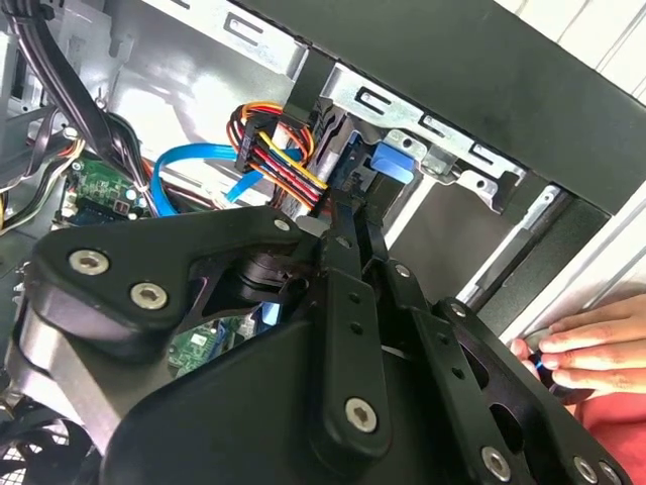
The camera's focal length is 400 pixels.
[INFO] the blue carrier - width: 1 centimetre
